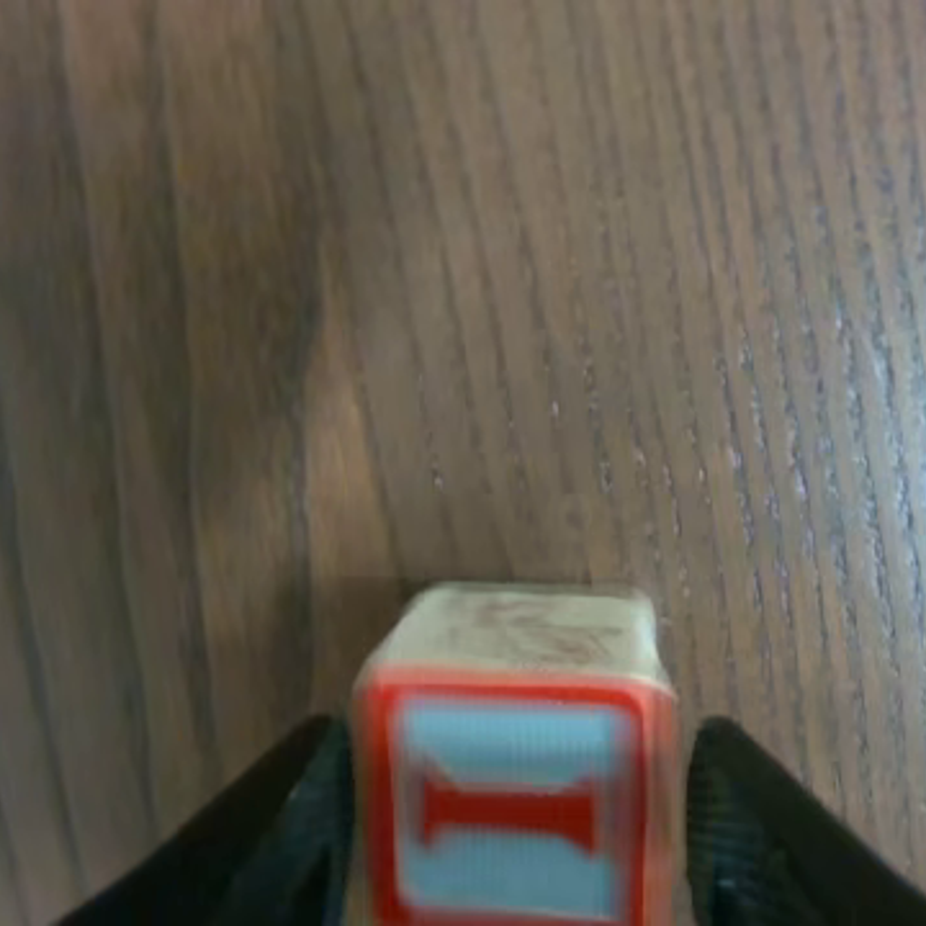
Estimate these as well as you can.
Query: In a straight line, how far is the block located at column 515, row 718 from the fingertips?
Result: I estimate 2 centimetres.
